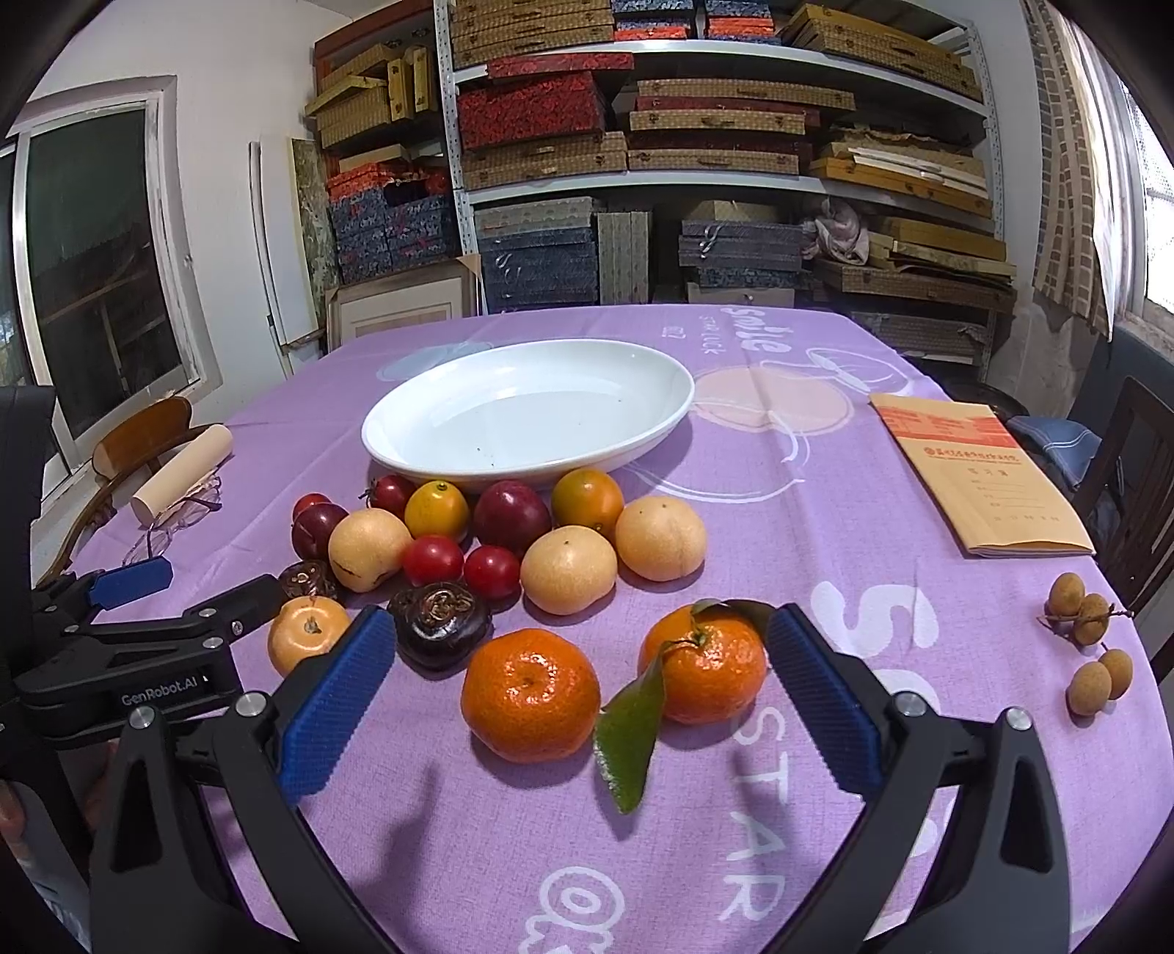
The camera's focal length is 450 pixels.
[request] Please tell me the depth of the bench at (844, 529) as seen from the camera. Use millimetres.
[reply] 227 millimetres
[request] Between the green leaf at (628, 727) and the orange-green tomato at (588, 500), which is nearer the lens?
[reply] the green leaf
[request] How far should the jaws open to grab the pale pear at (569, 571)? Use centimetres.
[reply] 4.5 centimetres
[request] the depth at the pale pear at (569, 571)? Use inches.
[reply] 7.5 inches
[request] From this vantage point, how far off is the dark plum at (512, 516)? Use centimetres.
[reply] 22.0 centimetres
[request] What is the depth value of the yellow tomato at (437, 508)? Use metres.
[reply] 0.228 metres
